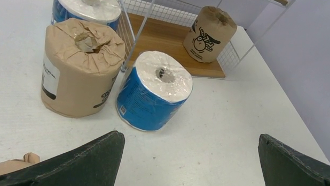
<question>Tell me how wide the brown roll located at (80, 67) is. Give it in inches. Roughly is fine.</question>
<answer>4 in</answer>
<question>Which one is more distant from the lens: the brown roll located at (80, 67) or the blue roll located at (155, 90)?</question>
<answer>the blue roll</answer>
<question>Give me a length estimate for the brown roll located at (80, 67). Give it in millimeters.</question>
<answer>149 mm</answer>
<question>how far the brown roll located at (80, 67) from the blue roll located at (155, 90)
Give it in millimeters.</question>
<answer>110 mm</answer>
